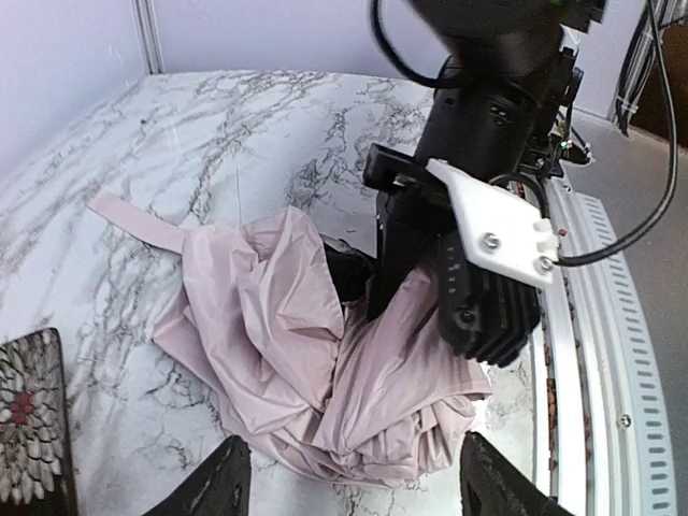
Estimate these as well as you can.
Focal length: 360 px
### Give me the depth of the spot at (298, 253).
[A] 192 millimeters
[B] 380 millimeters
A

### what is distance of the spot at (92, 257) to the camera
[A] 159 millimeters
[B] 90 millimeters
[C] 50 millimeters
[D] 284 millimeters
D

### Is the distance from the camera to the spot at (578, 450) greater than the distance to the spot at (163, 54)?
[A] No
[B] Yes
A

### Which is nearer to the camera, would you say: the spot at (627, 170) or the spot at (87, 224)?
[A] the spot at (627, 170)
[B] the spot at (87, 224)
B

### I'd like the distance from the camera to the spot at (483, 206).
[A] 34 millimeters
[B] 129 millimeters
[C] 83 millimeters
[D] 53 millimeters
B

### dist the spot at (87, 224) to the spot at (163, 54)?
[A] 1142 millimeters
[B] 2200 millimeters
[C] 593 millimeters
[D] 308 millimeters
C

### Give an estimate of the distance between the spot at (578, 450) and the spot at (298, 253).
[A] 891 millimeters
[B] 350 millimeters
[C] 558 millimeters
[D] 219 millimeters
D

